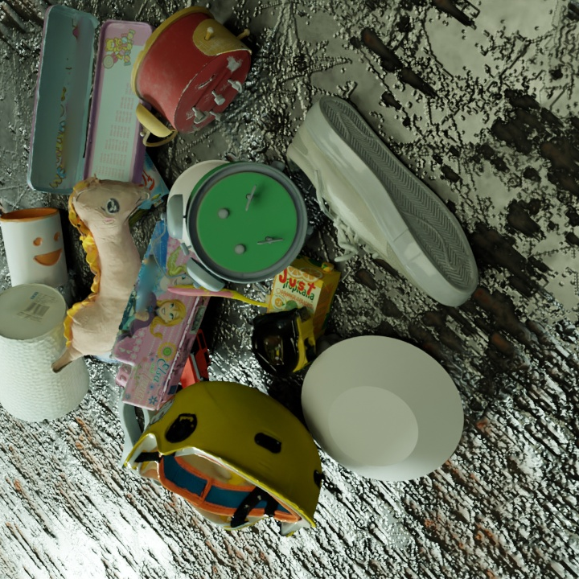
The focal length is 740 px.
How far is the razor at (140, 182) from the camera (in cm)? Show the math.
Edges: (93, 174), (139, 219)
True span across the line of sight ≈ 8.2 cm
Span in pixels = √((139 − 93)² + (219 − 174)²) = 64 px
Distance = focal length × true span ÷ span in pixels = 740 × 8.2 ÷ 64 = 94.8 cm
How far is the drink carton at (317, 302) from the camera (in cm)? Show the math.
Edges: (327, 262), (293, 372)
True span across the line of sight ≈ 12.9 cm
Span in pixels = √((327 − 293)² + (372 − 262)²) = 115 px
Distance = focal length × true span ÷ span in pixels = 740 × 12.9 ÷ 115 = 83.0 cm
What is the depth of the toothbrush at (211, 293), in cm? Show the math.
Edges: (167, 289), (266, 303)
True span across the line of sight ≈ 11.5 cm
Span in pixels = √((266 − 167)² + (303 − 289)²) = 100 px
Distance = focal length × true span ÷ span in pixels = 740 × 11.5 ÷ 100 = 85.1 cm
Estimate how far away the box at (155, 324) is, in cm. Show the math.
Edges: (179, 243), (125, 402)
True span across the line of sight ≈ 20.1 cm
Span in pixels = √((179 − 125)² + (402 − 243)²) = 168 px
Distance = focal length × true span ÷ span in pixels = 740 × 20.1 ÷ 168 = 88.5 cm
